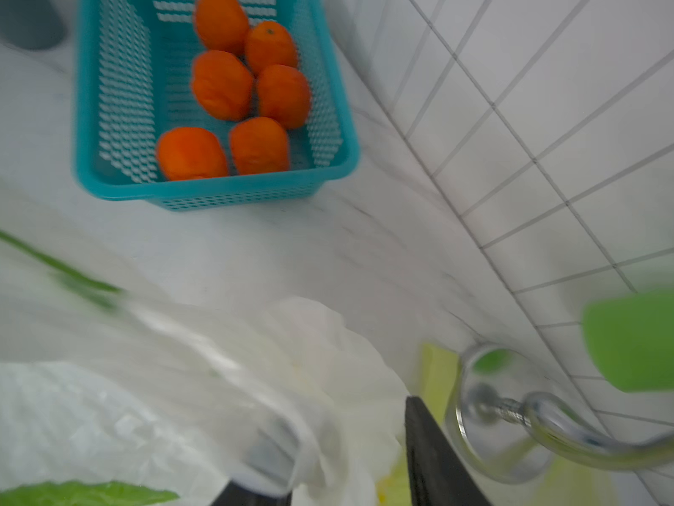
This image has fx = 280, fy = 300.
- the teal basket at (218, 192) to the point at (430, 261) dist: 28.5 centimeters
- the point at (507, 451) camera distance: 33.0 centimeters
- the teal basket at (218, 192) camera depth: 27.7 centimeters
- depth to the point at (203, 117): 40.6 centimeters
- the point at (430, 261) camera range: 40.2 centimeters
